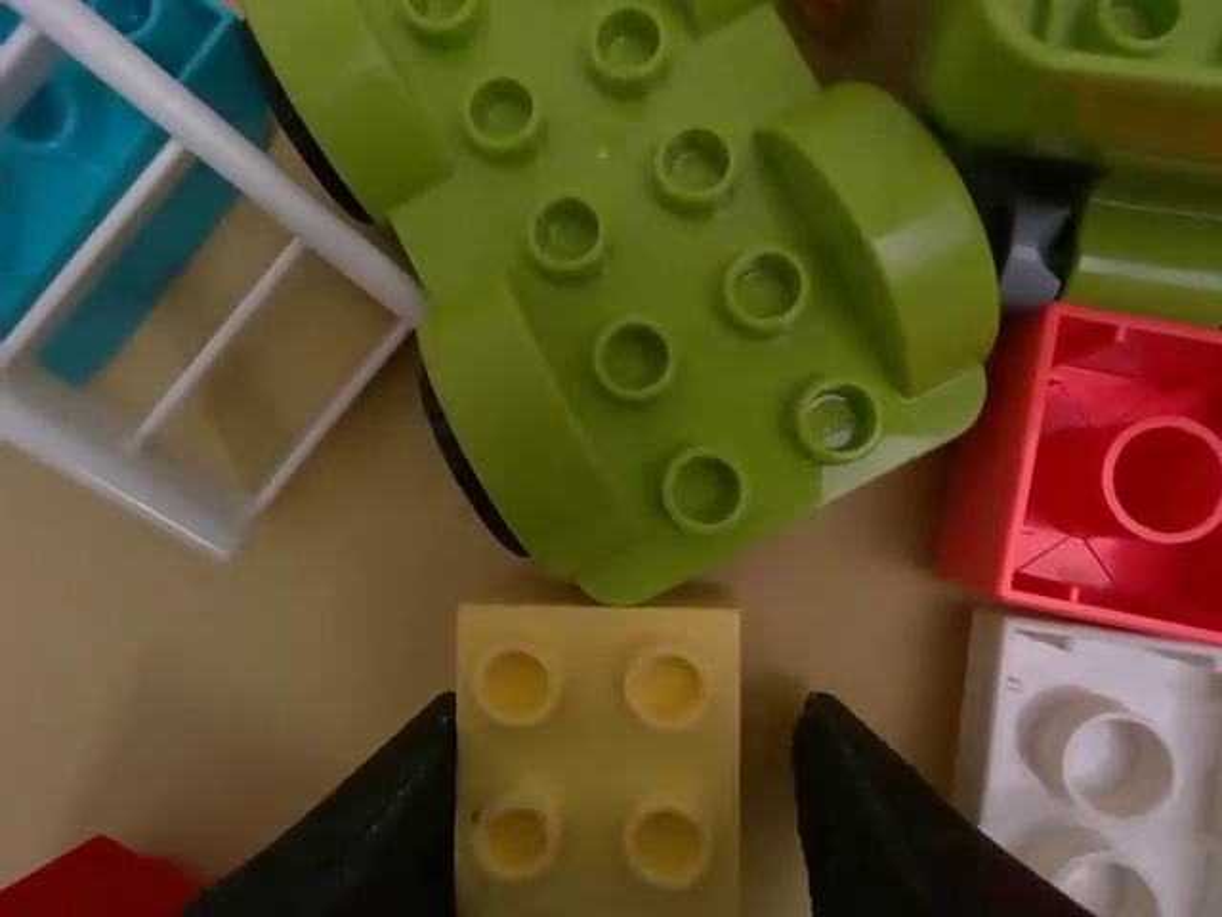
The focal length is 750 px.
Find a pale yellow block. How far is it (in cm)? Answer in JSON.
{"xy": [596, 711], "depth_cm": 8.8}
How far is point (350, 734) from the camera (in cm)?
10.7
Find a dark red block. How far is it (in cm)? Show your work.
Location: (1083, 514)
Edge pixels: (1075, 618), (1129, 317)
Size in the image = √((1129 - 1075)² + (618 - 317)²) = 306 px
True size ≈ 3.4 cm
Distance from the camera = focal length × true size / size in the image = 750 × 3.4 / 306 = 8.3 cm
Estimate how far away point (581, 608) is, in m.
0.089
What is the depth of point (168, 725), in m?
0.109
